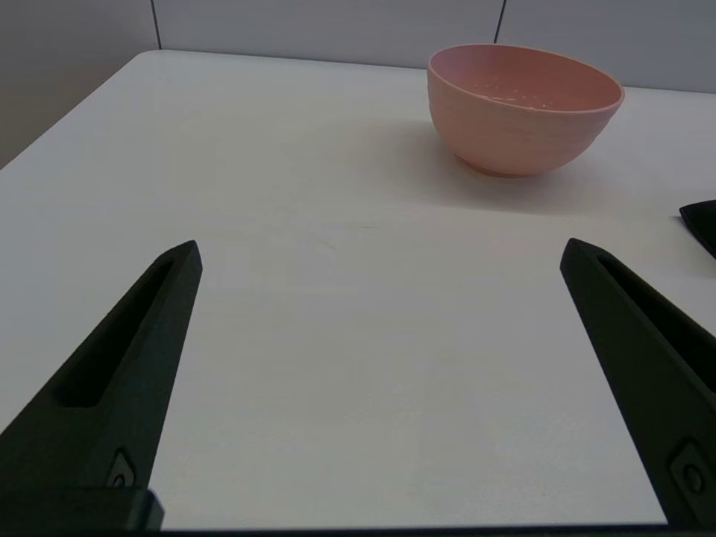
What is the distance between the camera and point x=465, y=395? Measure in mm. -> 232 millimetres.
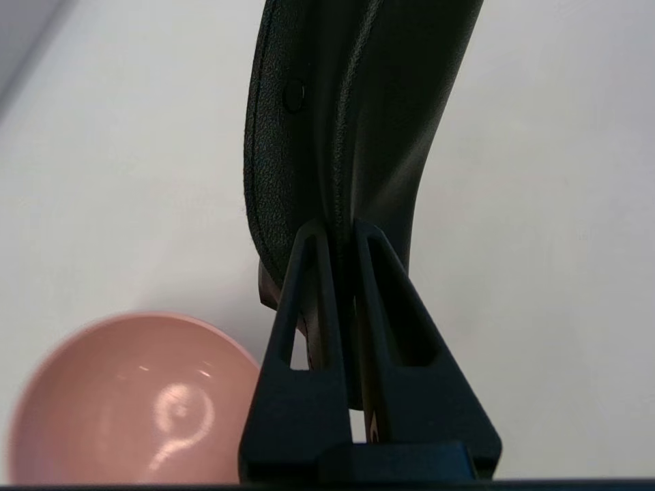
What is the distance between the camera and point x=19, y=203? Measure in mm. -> 301 millimetres.
